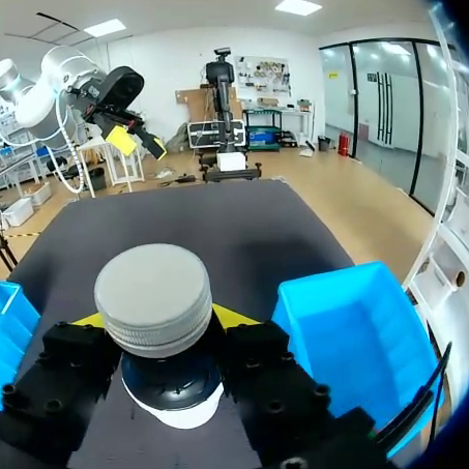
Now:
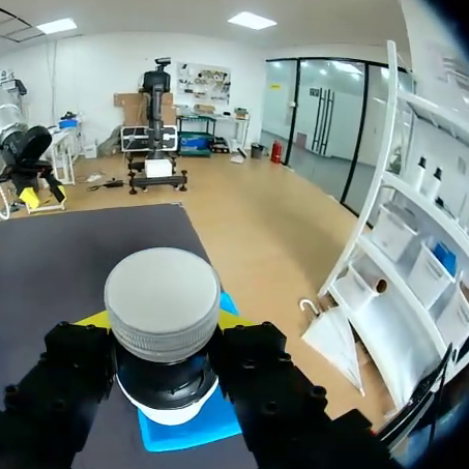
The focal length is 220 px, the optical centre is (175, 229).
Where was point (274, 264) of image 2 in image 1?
[356, 259]
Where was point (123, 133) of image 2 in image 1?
[190, 129]
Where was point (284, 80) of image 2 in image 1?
[340, 67]
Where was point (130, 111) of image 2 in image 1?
[195, 107]
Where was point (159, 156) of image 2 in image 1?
[232, 149]
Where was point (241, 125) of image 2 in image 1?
[306, 118]
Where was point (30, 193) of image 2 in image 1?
[121, 134]
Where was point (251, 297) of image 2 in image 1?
hidden
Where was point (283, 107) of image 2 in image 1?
[344, 96]
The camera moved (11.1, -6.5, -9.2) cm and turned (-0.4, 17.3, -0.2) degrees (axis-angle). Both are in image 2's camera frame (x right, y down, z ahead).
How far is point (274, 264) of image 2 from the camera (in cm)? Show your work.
In image 1: (356, 259)
Lens distortion: too large to triangulate
Estimated depth ~ 160.2 cm
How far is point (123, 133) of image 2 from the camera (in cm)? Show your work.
In image 1: (190, 129)
Lens distortion: too large to triangulate
Estimated depth ~ 336.4 cm
